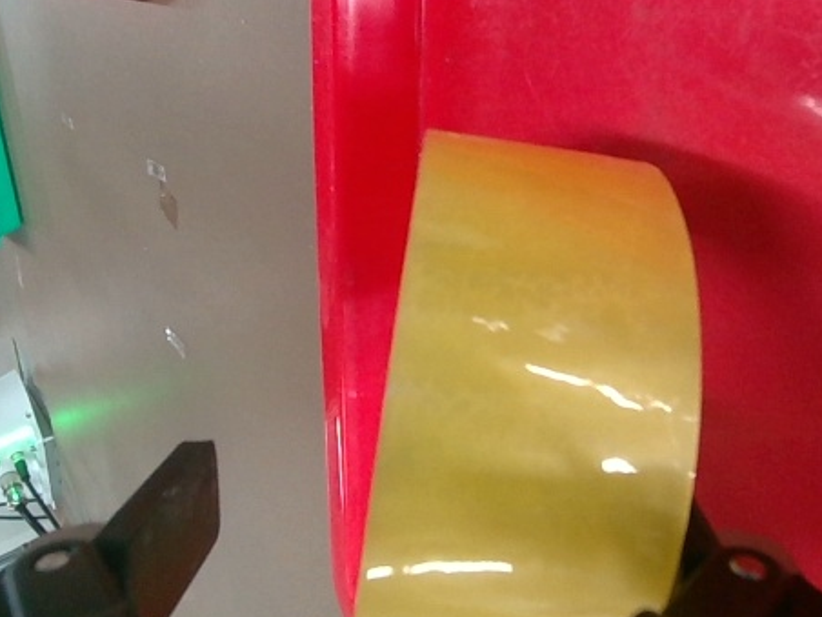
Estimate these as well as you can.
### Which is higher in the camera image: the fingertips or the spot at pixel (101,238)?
the spot at pixel (101,238)

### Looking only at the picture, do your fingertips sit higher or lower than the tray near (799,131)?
lower

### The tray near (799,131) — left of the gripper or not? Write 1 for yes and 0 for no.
0

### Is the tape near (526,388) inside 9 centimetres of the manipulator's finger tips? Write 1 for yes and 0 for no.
1

